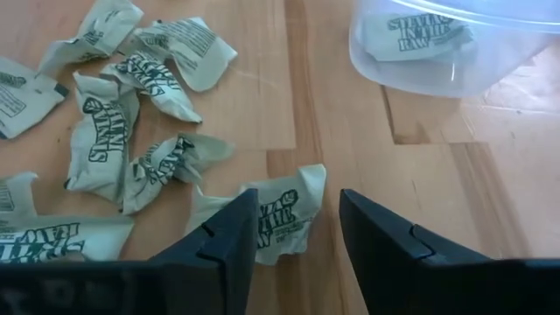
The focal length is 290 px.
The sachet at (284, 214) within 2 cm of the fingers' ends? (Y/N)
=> Y
